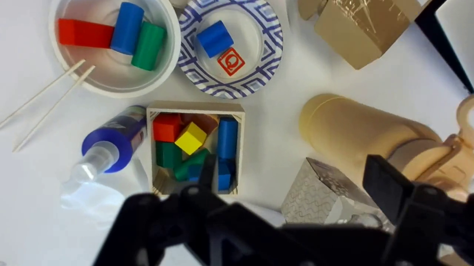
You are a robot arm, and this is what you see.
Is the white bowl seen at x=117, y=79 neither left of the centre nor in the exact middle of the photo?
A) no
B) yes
A
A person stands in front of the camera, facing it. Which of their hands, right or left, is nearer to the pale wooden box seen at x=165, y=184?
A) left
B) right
B
